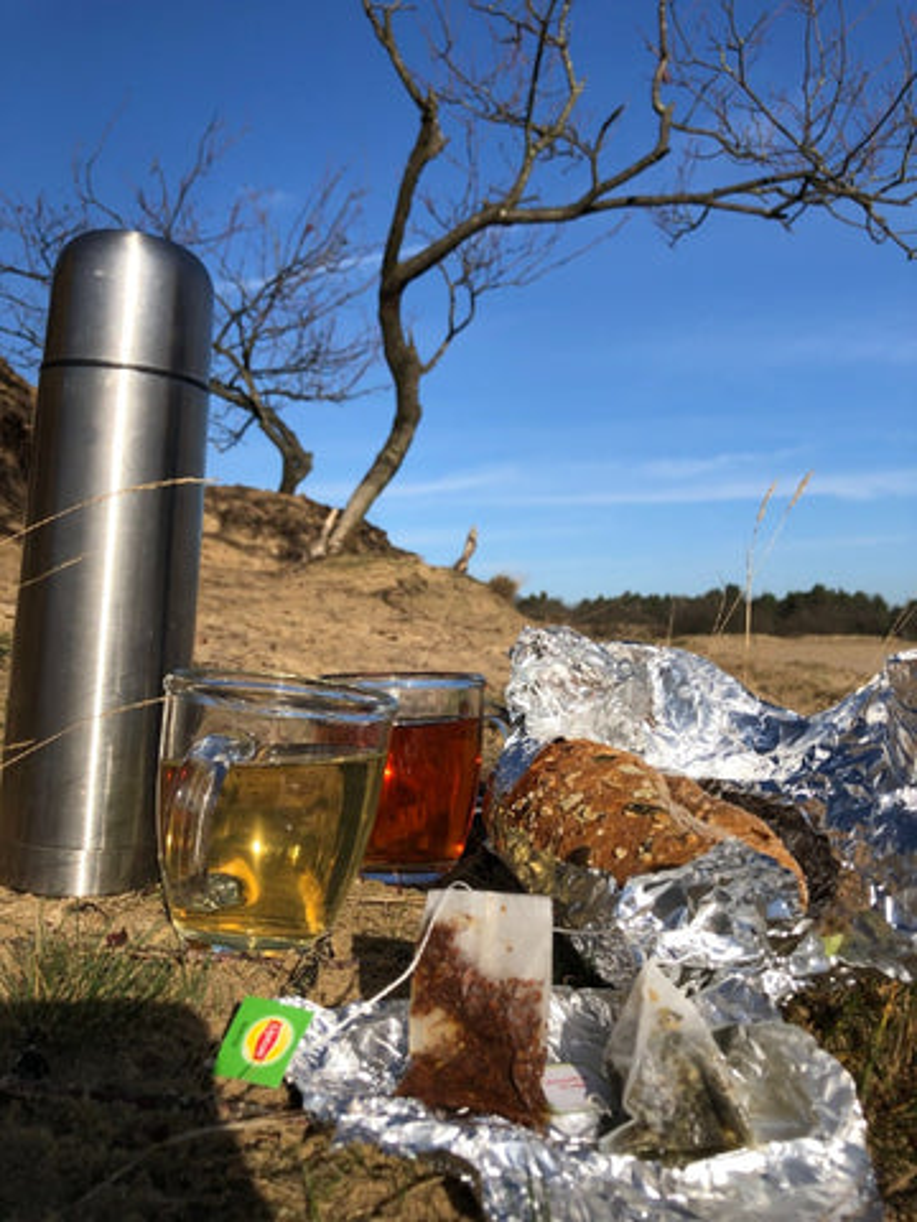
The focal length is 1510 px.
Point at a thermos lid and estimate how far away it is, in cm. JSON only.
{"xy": [131, 306], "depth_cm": 58.0}
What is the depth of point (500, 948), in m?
0.458
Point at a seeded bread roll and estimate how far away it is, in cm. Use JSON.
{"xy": [622, 813], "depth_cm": 55.3}
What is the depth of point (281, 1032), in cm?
46.2
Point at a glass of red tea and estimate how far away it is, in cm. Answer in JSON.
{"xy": [424, 772], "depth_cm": 60.6}
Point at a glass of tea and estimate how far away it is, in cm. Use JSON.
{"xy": [266, 805], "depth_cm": 51.5}
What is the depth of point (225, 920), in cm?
53.1
